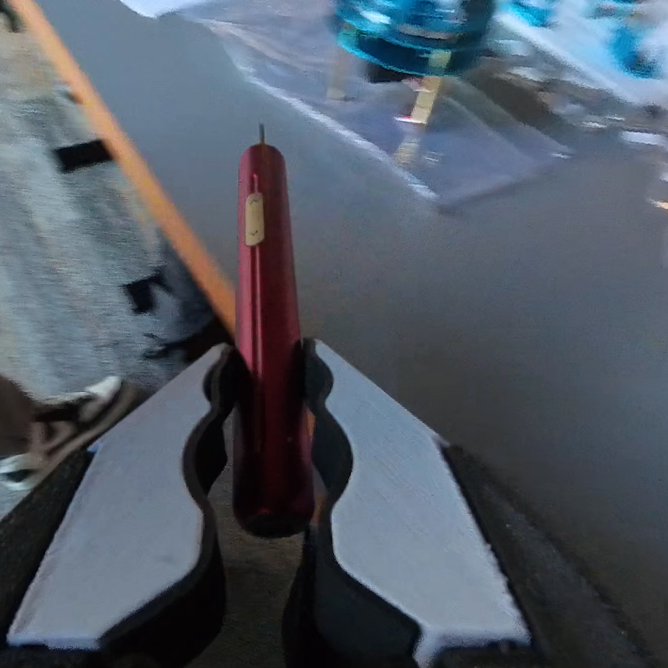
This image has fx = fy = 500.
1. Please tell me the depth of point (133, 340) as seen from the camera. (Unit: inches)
44.6 inches.
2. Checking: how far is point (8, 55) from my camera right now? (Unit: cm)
171.0 centimeters.
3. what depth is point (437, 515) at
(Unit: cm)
8.0 centimeters.
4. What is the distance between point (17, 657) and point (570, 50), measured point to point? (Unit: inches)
26.2 inches.
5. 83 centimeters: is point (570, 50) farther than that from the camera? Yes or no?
No.
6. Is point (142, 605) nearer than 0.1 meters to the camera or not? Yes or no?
Yes.
